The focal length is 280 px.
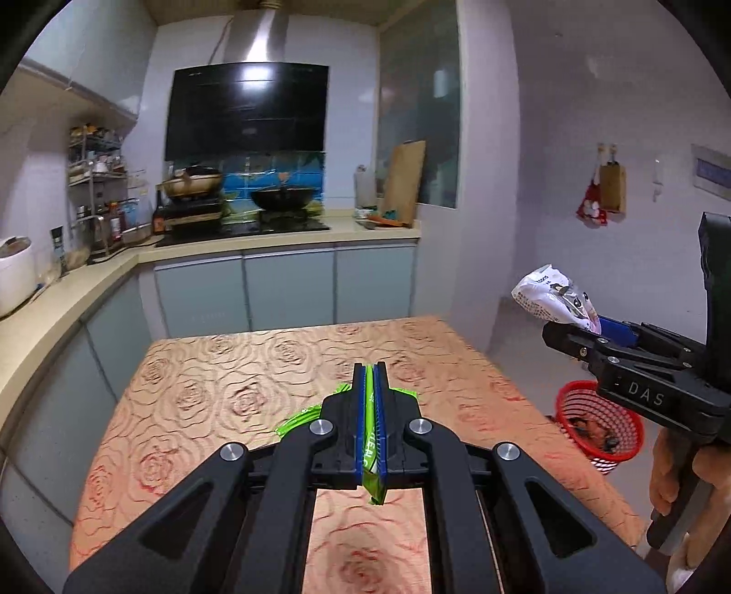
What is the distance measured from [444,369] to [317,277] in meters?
0.76

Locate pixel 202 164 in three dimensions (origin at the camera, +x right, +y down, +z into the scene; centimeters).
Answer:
(-86.5, -74.1, 118.3)

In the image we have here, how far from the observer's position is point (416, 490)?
254 millimetres

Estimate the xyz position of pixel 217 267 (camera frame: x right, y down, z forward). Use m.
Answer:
(-0.548, -0.132, 0.942)

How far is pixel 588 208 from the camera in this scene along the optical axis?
1.42 m

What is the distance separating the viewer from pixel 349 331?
1.896 ft

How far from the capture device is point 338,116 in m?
1.36

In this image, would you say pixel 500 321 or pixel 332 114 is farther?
pixel 500 321

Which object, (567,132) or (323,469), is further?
(567,132)

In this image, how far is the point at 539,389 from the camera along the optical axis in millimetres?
1354

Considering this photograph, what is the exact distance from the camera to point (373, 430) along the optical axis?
0.09 m

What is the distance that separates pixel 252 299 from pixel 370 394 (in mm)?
1039

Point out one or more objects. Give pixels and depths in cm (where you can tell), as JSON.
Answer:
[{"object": "red basket", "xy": [598, 430]}, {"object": "green wrapper", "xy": [372, 457]}, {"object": "bench", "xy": [219, 384], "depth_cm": 39.4}]

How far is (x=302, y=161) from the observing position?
55.37 inches

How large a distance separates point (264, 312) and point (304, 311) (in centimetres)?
16.9

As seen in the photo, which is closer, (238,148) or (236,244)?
(236,244)

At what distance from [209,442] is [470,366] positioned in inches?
17.13

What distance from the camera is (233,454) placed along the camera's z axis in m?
0.06
